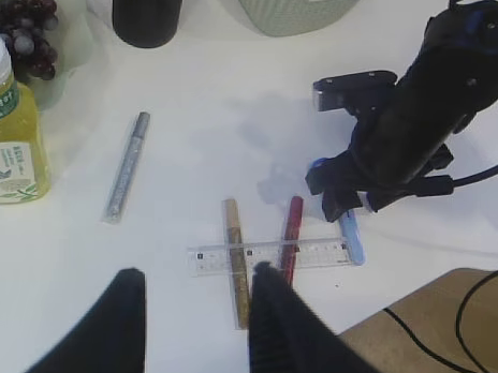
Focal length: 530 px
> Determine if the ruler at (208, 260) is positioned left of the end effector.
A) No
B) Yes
A
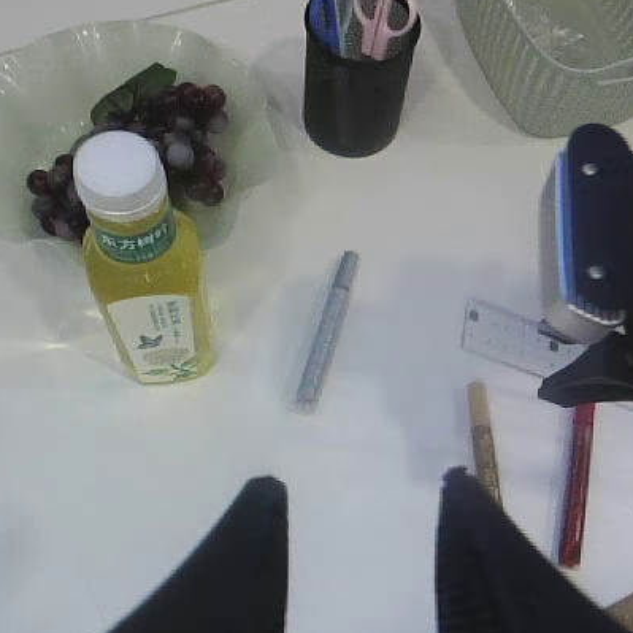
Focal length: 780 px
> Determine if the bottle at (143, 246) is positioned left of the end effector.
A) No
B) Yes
B
